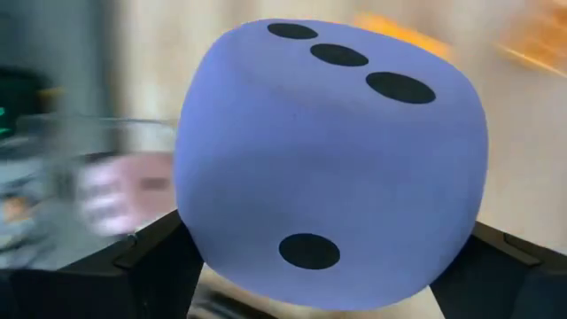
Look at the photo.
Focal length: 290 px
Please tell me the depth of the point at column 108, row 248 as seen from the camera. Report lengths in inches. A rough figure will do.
Roughly 3 inches from the viewpoint.
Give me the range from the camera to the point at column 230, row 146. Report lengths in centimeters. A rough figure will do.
That's 6 centimeters.
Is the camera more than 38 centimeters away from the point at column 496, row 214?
No
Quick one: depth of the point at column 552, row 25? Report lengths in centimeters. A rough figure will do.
18 centimeters from the camera.
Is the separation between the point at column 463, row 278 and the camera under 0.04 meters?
No
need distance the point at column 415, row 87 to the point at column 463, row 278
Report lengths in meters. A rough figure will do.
It comes to 0.05 meters.
